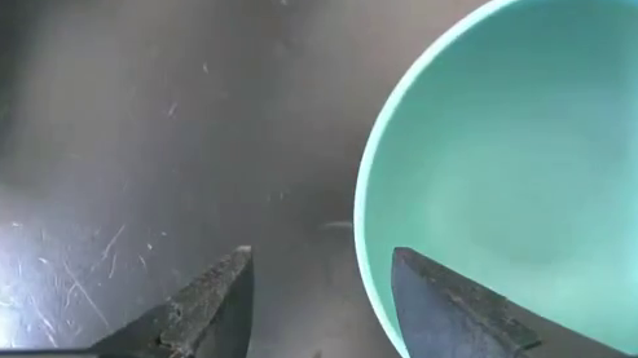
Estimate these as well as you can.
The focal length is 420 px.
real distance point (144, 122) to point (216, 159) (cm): 4.8
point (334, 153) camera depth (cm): 21.3
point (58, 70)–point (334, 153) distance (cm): 16.7
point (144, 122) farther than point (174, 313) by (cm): 16.0
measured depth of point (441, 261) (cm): 18.8
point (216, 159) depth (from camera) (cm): 22.2
